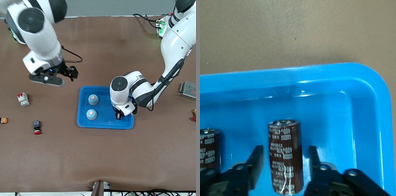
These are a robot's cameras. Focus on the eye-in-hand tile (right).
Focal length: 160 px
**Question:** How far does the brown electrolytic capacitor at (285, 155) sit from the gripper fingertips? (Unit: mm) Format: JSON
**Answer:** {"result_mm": 38}

